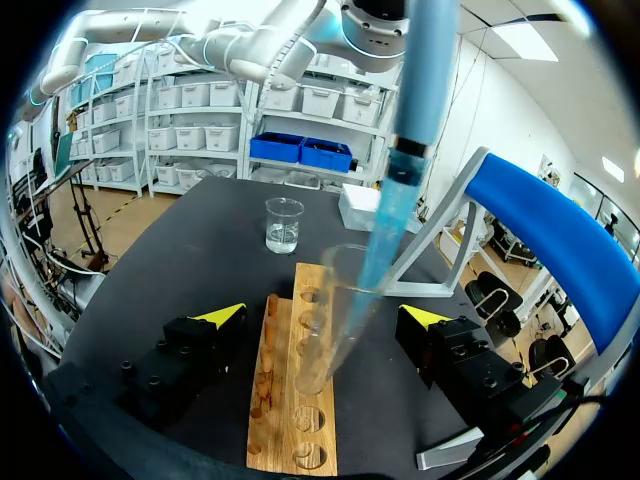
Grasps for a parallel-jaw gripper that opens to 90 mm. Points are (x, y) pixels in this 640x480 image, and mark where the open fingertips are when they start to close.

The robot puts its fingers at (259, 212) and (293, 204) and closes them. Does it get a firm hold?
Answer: No

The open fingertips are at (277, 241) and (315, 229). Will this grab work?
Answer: No

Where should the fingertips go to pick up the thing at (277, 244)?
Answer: [[258, 218], [307, 224]]

